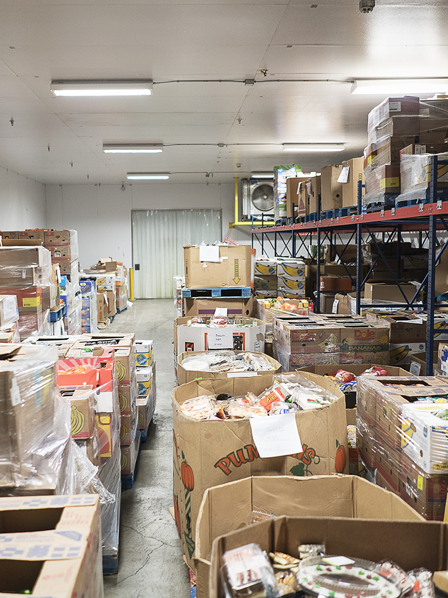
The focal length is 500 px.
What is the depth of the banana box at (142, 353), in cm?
452.3
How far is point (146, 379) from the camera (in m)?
4.37
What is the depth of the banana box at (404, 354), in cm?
384.0
